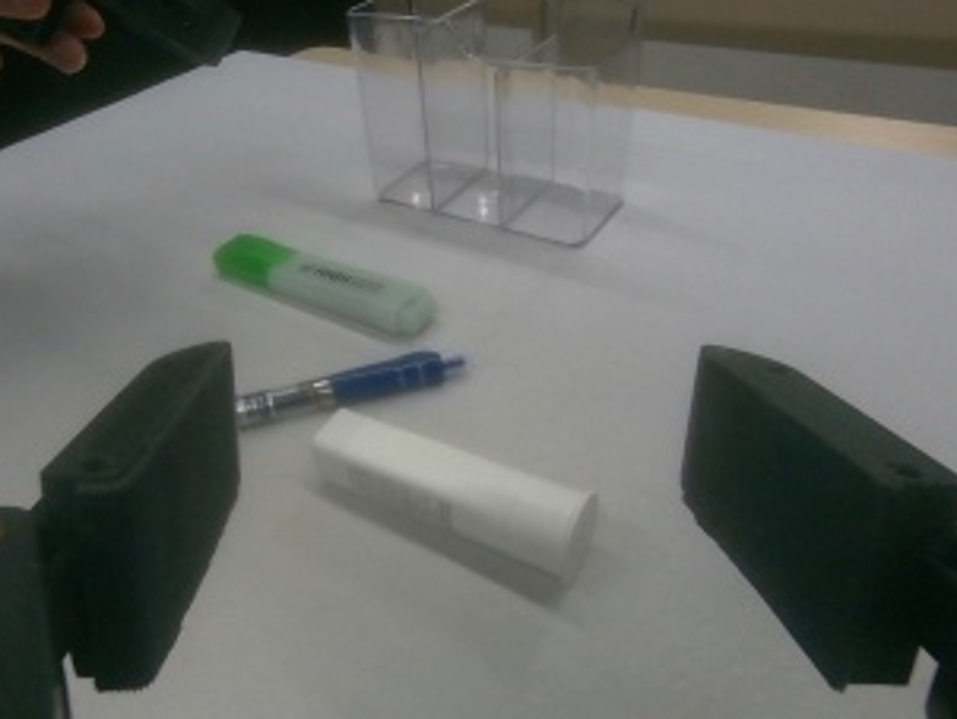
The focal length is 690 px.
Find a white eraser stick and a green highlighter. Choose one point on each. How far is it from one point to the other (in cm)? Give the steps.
White eraser stick: at (486, 502), depth ≈ 19.5 cm
Green highlighter: at (350, 292), depth ≈ 30.0 cm
Gap in the image plane ≈ 8.0 cm
Depth gap = 30.0 - 19.5 = 10.5 cm
Straight-line distance = √(gap in the image plane² + depth gap²) = √(8.0² + 10.5²) = 13.2 cm
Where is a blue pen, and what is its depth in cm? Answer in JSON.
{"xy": [419, 369], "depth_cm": 26.3}
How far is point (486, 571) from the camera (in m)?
0.202
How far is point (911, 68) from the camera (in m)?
1.338
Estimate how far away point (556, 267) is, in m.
0.323
